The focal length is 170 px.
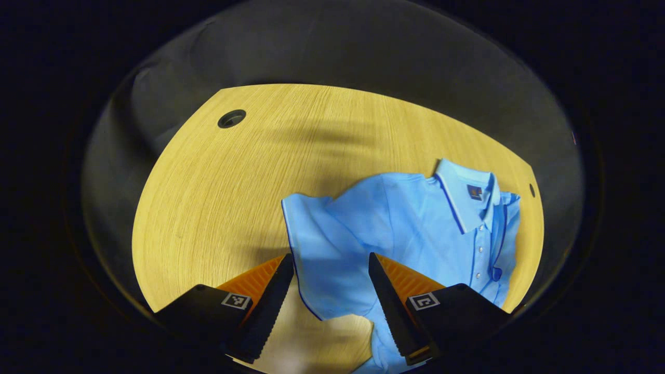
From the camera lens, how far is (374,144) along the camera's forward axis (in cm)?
20.9

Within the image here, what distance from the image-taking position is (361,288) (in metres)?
0.133

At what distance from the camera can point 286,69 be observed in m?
0.240

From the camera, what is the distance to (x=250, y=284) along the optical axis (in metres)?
0.085

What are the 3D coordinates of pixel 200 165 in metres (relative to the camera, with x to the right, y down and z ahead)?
(-0.184, -0.036, 0.177)

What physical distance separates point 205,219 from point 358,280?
18.3 centimetres

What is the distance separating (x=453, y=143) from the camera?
23.5 centimetres

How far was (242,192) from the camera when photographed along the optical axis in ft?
0.548

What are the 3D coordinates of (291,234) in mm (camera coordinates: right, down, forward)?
(-39, 50, 152)

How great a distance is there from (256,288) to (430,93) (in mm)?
417

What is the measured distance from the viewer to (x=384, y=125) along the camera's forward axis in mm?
228

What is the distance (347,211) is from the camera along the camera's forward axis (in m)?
0.168

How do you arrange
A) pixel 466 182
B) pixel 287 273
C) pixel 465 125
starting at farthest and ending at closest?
1. pixel 465 125
2. pixel 466 182
3. pixel 287 273

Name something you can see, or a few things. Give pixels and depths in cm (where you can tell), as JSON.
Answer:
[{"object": "button placket", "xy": [480, 250]}, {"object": "light blue polo shirt", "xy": [415, 228], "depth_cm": 16.5}, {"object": "wooden table", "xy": [217, 197], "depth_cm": 16.1}]

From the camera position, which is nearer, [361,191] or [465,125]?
[361,191]

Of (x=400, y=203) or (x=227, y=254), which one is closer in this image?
(x=227, y=254)

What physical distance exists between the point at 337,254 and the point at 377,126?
0.202m

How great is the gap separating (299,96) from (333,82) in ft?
0.278
